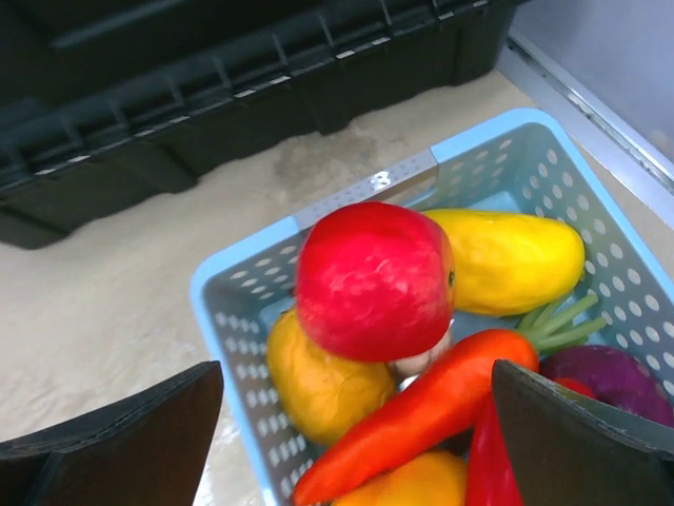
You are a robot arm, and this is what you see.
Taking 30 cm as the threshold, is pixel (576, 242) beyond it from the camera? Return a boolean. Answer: false
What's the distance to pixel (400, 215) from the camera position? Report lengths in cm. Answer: The depth is 20.0 cm.
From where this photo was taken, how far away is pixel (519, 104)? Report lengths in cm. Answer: That's 32.8 cm.
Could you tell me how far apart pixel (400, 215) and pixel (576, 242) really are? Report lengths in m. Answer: It comes to 0.108 m.
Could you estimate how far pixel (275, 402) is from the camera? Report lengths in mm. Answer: Close to 254 mm.
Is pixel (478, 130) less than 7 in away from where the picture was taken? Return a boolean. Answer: false
